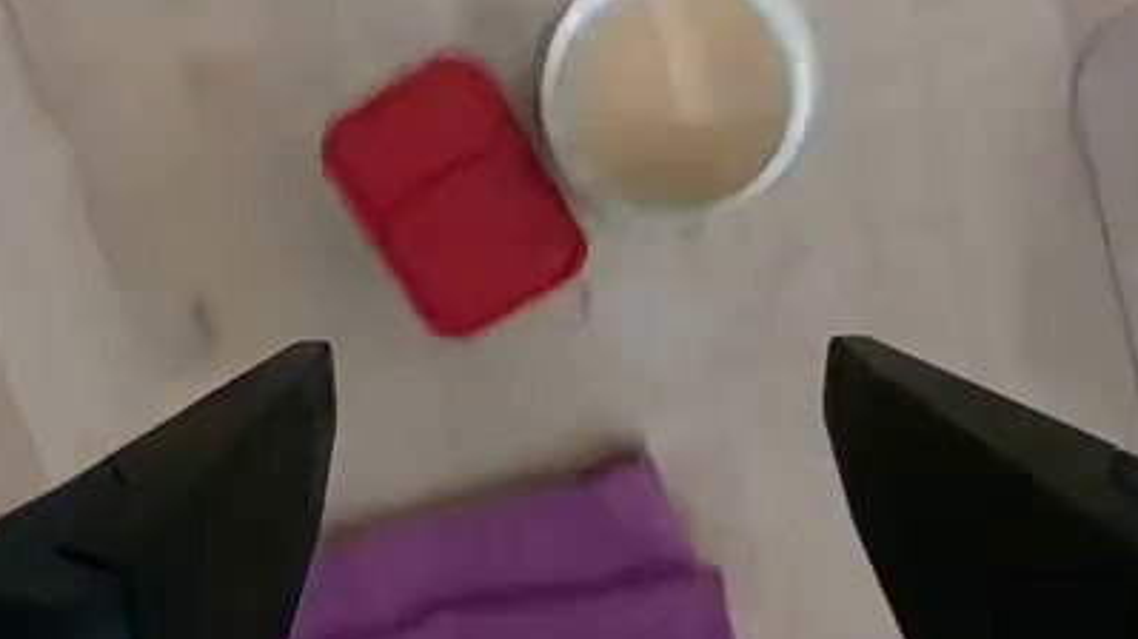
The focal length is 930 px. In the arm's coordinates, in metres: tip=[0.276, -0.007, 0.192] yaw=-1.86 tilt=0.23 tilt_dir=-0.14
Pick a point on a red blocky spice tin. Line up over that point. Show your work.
Red blocky spice tin: at (432, 158)
Going straight down, the gripper lands at: (547, 228)
Error right in the image: about -0.028 m
Error up in the image: about 0.018 m
Image right, in the arm's axes = (cos(yaw), sin(yaw)) = (cos(-1.86), sin(-1.86)) = (-0.285, -0.958)
Image up, in the arm's axes = (-sin(yaw), cos(yaw)) = (0.958, -0.285)
Move = error right * image right + error up * image up = -0.028 * (-0.285, -0.958) + 0.018 * (0.958, -0.285) = (0.025, 0.022) m
Target = tip + move = (0.276, -0.007) + (0.025, 0.022) = (0.301, 0.015) m
Distance to move = sqrt(0.025^2 + 0.022^2) = 0.033 m
Lined up before moving (within 0.02 m)? 0.033 >= 0.02, so no
